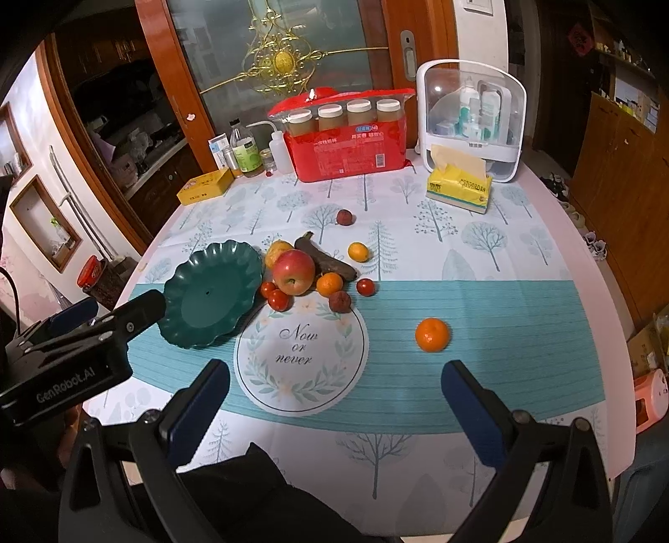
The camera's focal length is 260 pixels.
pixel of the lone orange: [432, 334]
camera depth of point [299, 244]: 0.45 metres
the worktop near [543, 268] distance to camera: 0.35 metres
